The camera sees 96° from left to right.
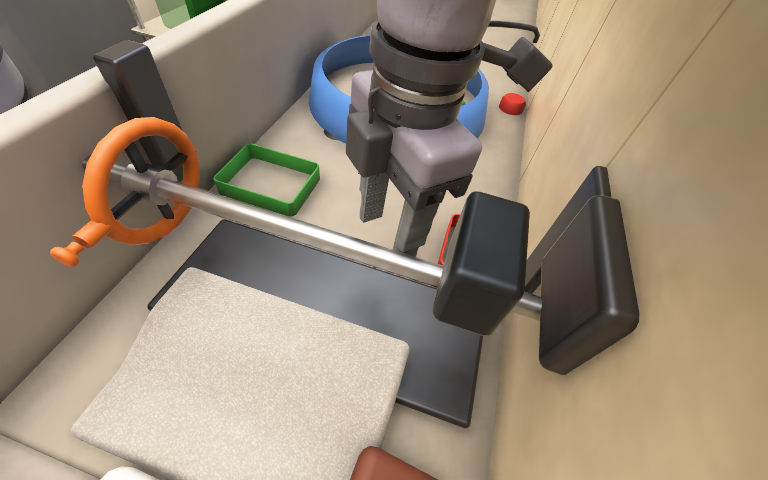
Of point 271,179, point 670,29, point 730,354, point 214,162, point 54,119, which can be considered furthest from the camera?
point 271,179

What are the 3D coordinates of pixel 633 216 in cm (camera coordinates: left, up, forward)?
(-16.3, 1.5, 22.6)

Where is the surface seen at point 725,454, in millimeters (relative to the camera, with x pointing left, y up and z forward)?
(-121, -76, 123)

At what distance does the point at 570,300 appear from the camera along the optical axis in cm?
23.5

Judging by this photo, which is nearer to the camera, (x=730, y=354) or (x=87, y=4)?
(x=730, y=354)

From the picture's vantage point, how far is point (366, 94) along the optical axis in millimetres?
252

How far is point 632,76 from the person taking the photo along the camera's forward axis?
293mm

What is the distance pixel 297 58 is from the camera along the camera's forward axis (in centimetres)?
66.2

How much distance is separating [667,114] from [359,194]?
0.400 metres

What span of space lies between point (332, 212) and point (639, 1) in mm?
420

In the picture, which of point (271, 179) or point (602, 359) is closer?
point (602, 359)

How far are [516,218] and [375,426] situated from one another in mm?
234

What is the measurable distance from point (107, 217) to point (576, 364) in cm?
38.6

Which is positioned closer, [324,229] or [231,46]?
[324,229]

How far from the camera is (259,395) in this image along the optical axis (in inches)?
13.44

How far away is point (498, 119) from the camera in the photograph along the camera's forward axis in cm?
74.0

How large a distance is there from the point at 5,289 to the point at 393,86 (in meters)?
0.379

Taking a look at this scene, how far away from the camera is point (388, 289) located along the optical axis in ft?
1.431

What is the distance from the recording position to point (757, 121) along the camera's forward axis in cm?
15.3

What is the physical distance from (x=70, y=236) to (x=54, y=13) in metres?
1.835

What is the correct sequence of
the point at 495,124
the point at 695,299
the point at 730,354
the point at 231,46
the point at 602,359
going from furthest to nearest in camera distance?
1. the point at 495,124
2. the point at 231,46
3. the point at 602,359
4. the point at 695,299
5. the point at 730,354

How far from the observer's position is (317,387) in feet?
1.122

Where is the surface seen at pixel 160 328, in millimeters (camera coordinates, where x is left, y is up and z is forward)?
(235, -93, 364)
